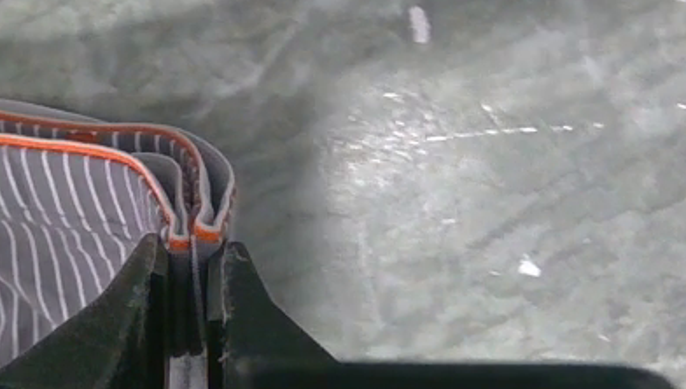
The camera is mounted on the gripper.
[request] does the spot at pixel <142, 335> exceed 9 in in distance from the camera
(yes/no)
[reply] No
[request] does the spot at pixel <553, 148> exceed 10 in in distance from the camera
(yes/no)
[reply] No
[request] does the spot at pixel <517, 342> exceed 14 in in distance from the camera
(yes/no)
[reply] No
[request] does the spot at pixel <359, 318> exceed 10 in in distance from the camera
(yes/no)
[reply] No
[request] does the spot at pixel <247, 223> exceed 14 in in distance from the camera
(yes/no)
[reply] No
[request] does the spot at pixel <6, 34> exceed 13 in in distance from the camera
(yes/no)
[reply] No
